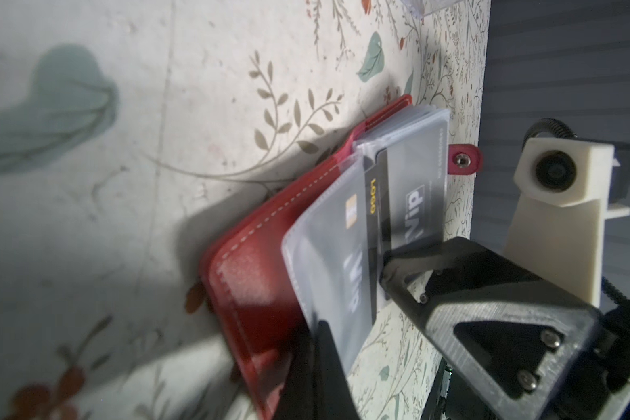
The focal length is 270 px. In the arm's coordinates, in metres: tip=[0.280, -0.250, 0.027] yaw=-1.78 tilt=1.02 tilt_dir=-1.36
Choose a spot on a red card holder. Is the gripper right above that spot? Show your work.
Red card holder: pixel (244, 276)
Going straight down, the gripper lands at: (290, 324)
Offset right in the image ≈ -0.026 m
Offset up in the image ≈ 0.029 m
Image right, in the arm's axes = (cos(yaw), sin(yaw)) = (cos(-1.78), sin(-1.78)) = (-0.208, -0.978)
Image up, in the arm's axes = (-sin(yaw), cos(yaw)) = (0.978, -0.208)
Move = offset right × image right + offset up × image up = -0.026 × (-0.208, -0.978) + 0.029 × (0.978, -0.208) = (0.034, 0.019) m
Goal = tip + move = (0.280, -0.250) + (0.034, 0.019) = (0.314, -0.231) m
Length of the move = √(0.034² + 0.019²) = 0.039 m
Lined up (within 0.02 m)? 0.039 ≥ 0.02, so no
